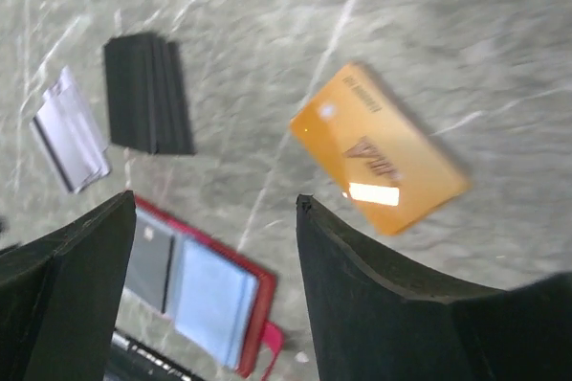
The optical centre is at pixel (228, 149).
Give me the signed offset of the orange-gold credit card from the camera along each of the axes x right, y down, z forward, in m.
[0.091, 0.014, 0.223]
